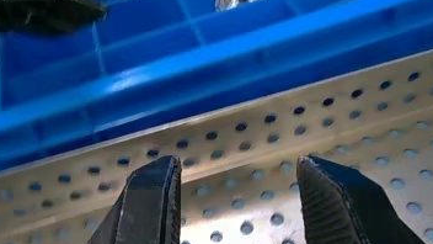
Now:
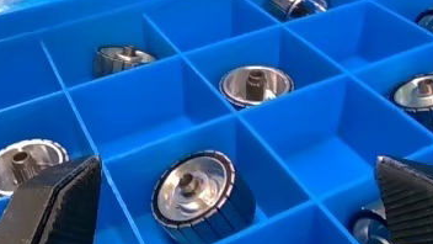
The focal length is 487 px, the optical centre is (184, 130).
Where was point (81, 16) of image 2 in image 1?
out of view
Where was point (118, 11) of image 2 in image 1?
out of view
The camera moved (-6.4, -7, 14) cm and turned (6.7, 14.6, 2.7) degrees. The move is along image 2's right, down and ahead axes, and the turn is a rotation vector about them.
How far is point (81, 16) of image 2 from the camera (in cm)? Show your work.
Match in image 1: out of view, so can't triangulate
Depth: about 23.7 cm
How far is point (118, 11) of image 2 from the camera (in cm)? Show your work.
Match in image 1: out of view, so can't triangulate
Depth: about 24.5 cm
